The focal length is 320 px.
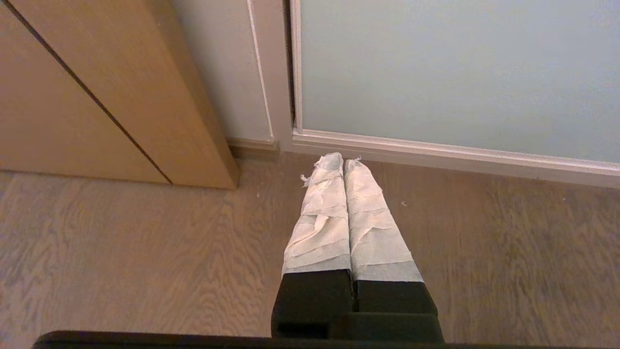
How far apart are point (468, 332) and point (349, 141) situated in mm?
505

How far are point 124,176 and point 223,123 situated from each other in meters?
0.273

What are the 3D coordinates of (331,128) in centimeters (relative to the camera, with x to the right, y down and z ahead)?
(5.2, -12.3, 76.5)

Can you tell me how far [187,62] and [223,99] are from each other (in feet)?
0.715

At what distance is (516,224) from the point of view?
78.0 cm

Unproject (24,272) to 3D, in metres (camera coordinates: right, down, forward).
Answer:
(-0.646, 0.211, 0.708)

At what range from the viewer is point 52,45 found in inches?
15.17

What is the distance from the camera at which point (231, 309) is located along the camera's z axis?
2.243ft

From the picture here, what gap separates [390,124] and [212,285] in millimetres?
544

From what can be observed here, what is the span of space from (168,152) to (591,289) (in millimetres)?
984

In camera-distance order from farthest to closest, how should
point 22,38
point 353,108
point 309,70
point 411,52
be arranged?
point 353,108 → point 309,70 → point 411,52 → point 22,38

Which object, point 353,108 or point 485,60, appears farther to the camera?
point 353,108

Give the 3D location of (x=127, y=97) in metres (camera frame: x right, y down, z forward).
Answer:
(-0.271, -0.122, 0.465)

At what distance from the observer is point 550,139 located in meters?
0.709

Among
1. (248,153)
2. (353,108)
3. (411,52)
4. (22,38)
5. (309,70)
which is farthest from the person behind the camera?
(248,153)

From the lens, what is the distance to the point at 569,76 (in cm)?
53.8

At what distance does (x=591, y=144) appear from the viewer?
0.706m

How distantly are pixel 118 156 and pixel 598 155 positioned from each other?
1095 millimetres

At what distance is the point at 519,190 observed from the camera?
2.694 feet

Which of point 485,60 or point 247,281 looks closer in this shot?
point 485,60

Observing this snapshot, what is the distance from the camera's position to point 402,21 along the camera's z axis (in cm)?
47.5

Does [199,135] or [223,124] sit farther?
[223,124]

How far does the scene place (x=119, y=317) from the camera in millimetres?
673
